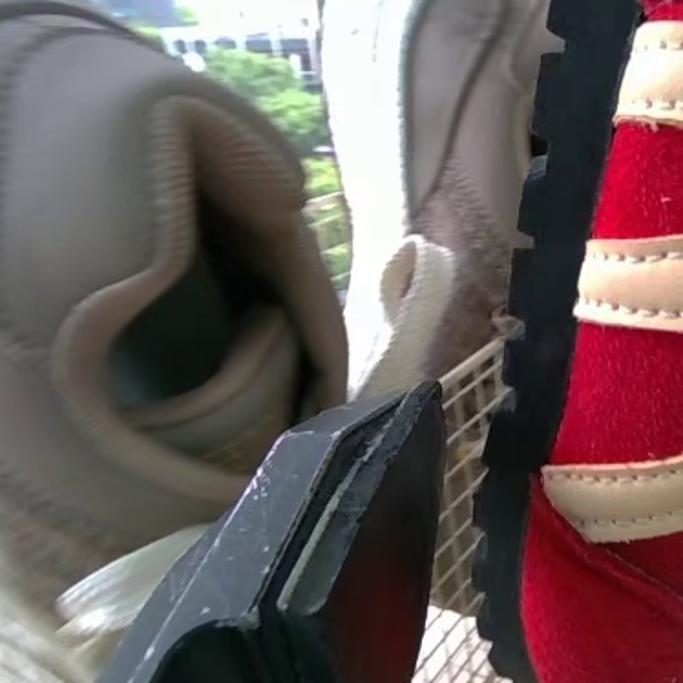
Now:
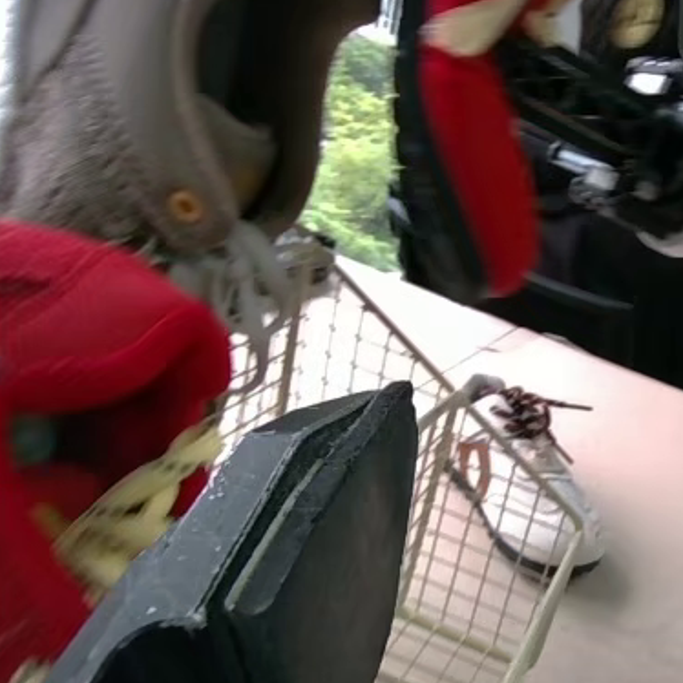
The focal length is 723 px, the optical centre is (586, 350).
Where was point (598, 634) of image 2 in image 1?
out of view
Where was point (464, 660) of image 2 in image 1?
out of view
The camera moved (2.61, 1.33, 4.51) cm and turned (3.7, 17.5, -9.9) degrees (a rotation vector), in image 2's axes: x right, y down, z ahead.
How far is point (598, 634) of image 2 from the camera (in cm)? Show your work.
In image 1: out of view, so can't triangulate
Depth: about 39.4 cm
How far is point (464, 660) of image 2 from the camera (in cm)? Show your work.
In image 1: out of view, so can't triangulate
Depth: about 34.8 cm
